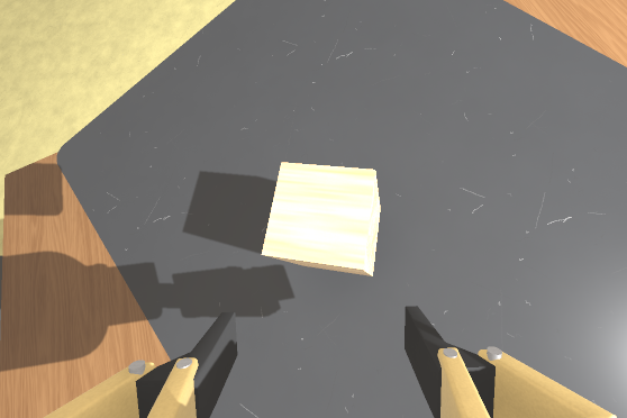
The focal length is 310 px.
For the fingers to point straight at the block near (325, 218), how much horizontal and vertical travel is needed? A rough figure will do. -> right 0 inches; up 2 inches
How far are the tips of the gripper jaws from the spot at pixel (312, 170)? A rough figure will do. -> ~3 inches
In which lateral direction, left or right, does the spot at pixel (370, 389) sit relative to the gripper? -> right
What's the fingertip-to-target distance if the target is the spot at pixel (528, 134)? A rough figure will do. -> ~8 inches
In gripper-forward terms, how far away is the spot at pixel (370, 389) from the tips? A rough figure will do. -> ~2 inches
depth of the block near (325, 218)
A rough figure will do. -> ~6 inches
